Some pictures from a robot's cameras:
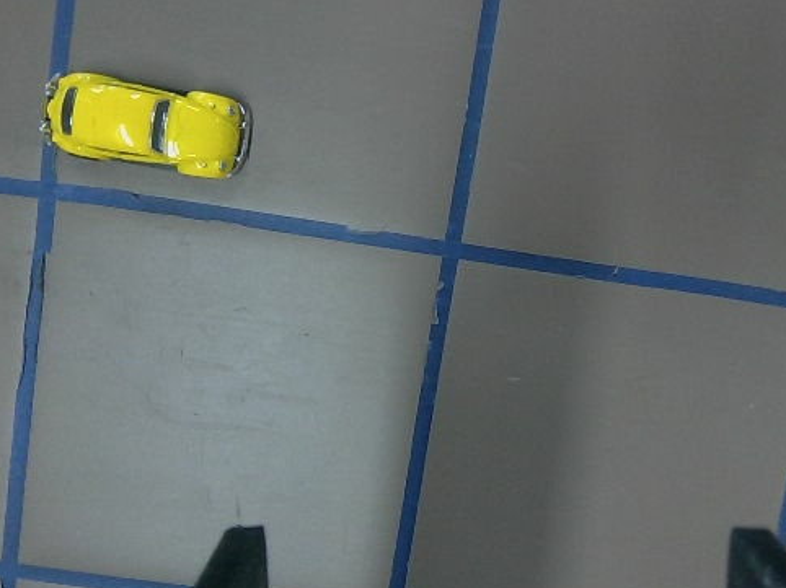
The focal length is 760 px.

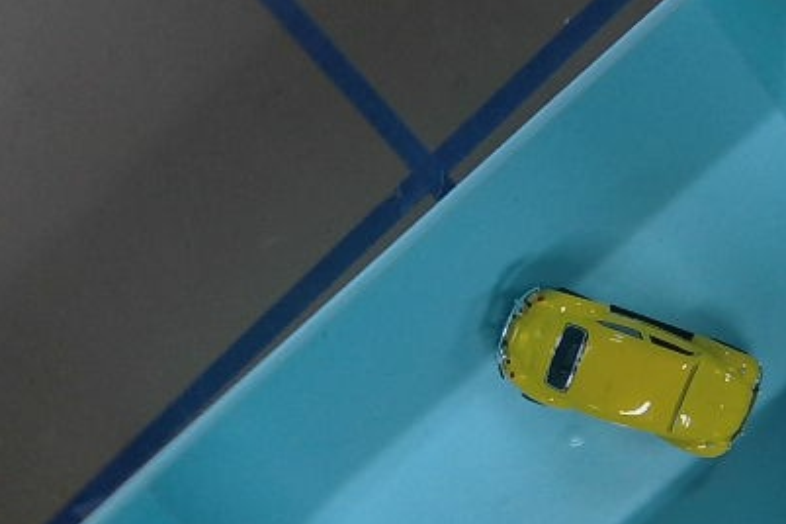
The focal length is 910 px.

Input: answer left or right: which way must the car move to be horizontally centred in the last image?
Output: left
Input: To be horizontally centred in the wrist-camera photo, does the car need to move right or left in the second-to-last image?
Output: right
